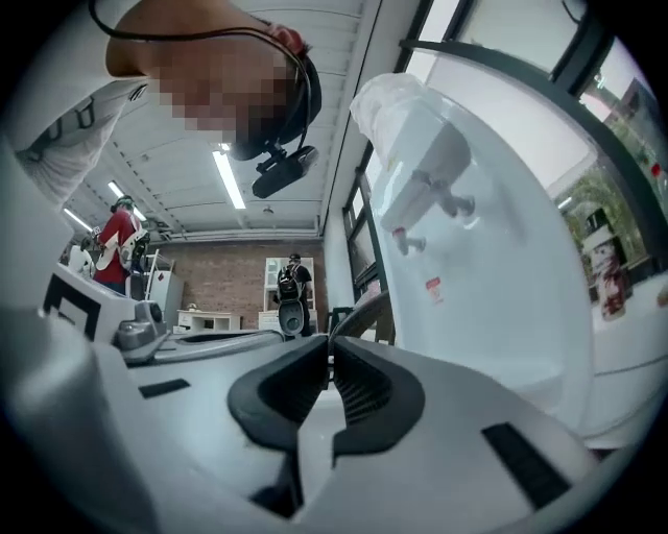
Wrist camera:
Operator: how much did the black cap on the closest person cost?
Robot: can't tell from the photo
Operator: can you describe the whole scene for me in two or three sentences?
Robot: it's a fisheye view from a gripper with black-padded jaws, inside a bright room with a white ceiling, strip lights and a brick wall at the back. someone wearing a dark cap and a head-mounted device leans in at the top left with their face blurred out, and two other people stand further back. on the right there's a big shiny white object next to large dark-framed windows.
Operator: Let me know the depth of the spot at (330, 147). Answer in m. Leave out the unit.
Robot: 2.02
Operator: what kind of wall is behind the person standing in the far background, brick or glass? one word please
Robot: brick
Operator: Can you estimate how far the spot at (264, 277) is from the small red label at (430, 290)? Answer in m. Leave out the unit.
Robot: 3.45
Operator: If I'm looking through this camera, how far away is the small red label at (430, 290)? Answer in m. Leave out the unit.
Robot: 0.24
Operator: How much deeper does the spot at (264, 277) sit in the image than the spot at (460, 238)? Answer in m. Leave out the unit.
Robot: 3.06
